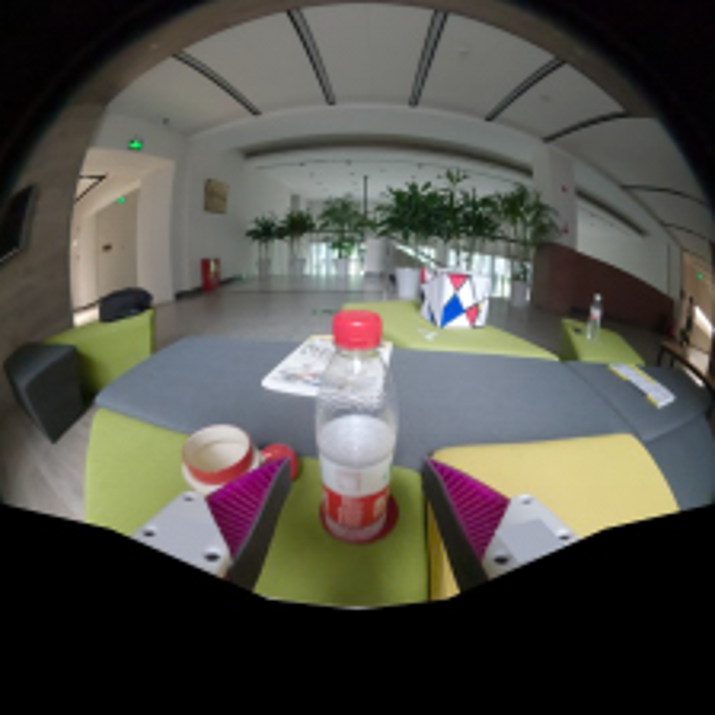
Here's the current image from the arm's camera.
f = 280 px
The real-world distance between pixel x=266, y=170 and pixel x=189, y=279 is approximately 3.68 meters.
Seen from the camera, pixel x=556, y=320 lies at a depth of 3.40 meters.
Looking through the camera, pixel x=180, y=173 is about 3.08 meters away.
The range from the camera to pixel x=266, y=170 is 5.60 meters.
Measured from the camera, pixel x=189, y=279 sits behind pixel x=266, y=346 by 3.35 meters.
